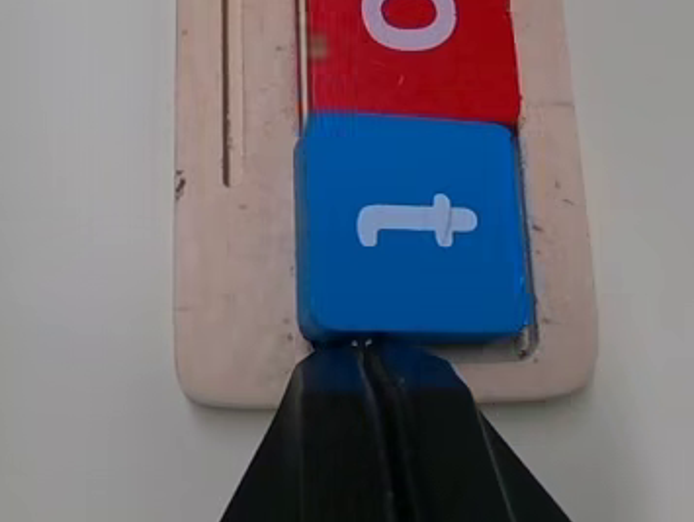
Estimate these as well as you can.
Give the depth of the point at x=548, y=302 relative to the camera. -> 113 millimetres
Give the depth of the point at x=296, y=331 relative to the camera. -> 106 millimetres
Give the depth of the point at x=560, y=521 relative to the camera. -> 70 millimetres
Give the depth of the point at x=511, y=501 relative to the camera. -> 69 millimetres
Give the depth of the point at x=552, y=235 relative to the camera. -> 116 millimetres
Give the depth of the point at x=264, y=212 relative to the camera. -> 110 millimetres
